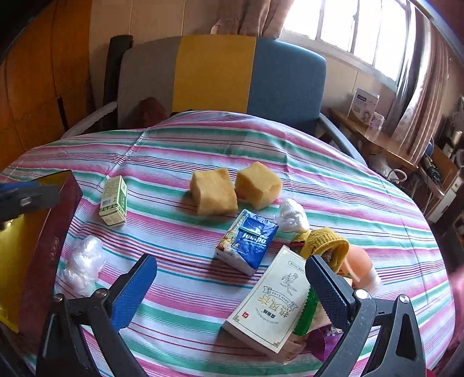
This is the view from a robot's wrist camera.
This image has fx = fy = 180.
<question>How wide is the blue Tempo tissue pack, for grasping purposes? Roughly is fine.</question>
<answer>Looks like 51 millimeters.</answer>
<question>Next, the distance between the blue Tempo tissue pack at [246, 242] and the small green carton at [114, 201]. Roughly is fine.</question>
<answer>About 179 millimeters apart.</answer>
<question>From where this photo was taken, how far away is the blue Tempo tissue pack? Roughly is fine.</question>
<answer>The depth is 198 millimeters.</answer>
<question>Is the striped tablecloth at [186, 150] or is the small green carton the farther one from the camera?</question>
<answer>The striped tablecloth is further.</answer>
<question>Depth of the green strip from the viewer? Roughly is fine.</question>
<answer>Close to 114 millimeters.</answer>
